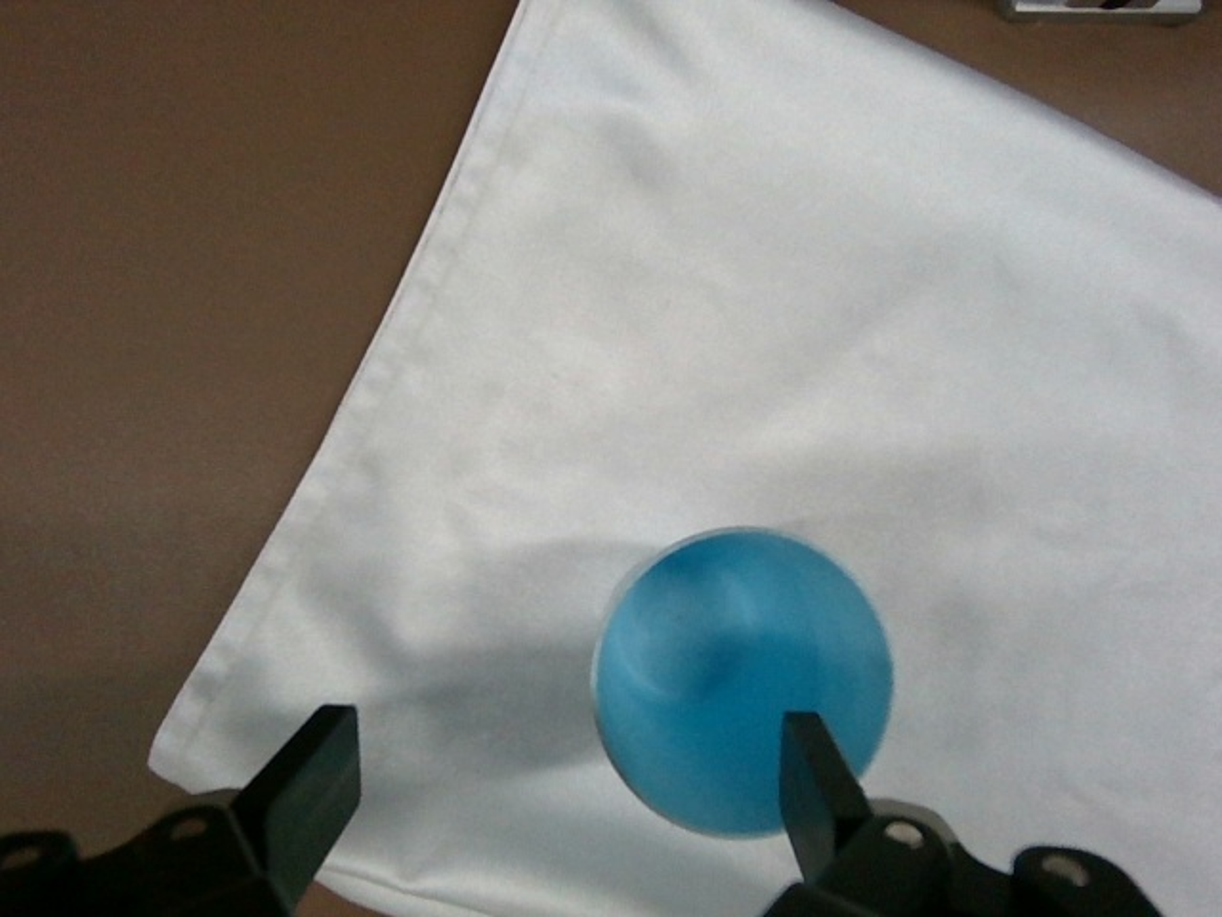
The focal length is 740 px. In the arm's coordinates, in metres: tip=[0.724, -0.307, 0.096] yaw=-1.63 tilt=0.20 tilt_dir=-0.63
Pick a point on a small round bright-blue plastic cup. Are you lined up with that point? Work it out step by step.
Small round bright-blue plastic cup: pixel (739, 629)
Where the gripper would land: (559, 669)
Offset right in the image ~ 0.061 m
Offset up in the image ~ 0.013 m
Image right, in the arm's axes = (cos(yaw), sin(yaw)) = (cos(-1.63), sin(-1.63)) = (-0.059, -0.998)
Image up, in the arm's axes = (-sin(yaw), cos(yaw)) = (0.998, -0.059)
Move = offset right * image right + offset up * image up = 0.061 * (-0.059, -0.998) + 0.013 * (0.998, -0.059) = (0.009, -0.062) m
Goal = tip + move = (0.724, -0.307) + (0.009, -0.062) = (0.733, -0.369) m
Length of the move = sqrt(0.009**2 + (-0.062)**2) = 0.063 m
Lined up (within 0.02 m)? 0.063 >= 0.02, so no
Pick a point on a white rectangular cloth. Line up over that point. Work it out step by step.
White rectangular cloth: pixel (757, 266)
Where the gripper would land: (559, 669)
Offset right in the image ~ 0.075 m
Offset up in the image ~ 0.144 m
Image right, in the arm's axes = (cos(yaw), sin(yaw)) = (cos(-1.63), sin(-1.63)) = (-0.059, -0.998)
Image up, in the arm's axes = (-sin(yaw), cos(yaw)) = (0.998, -0.059)
Move = offset right * image right + offset up * image up = 0.075 * (-0.059, -0.998) + 0.144 * (0.998, -0.059) = (0.139, -0.083) m
Goal = tip + move = (0.724, -0.307) + (0.139, -0.083) = (0.863, -0.390) m
Length of the move = sqrt(0.139**2 + (-0.083)**2) = 0.162 m
Already lined up (within 0.02 m)? 0.162 >= 0.02, so no
